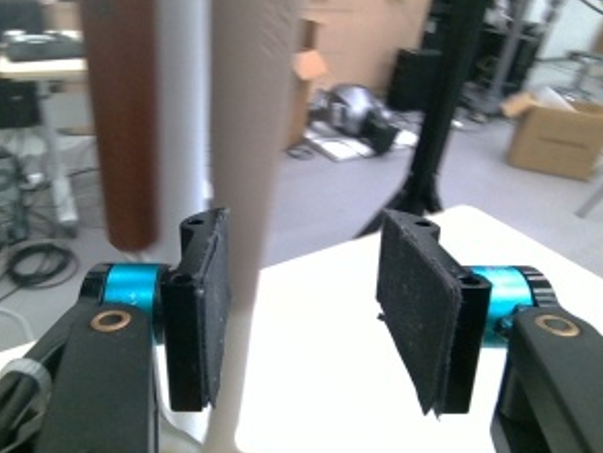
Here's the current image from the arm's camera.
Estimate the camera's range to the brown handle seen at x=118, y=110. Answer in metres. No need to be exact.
0.10 metres
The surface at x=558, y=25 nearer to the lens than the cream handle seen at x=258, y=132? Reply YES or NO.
NO
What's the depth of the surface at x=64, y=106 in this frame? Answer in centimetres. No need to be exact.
171 centimetres
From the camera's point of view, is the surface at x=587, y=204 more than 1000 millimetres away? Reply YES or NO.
YES
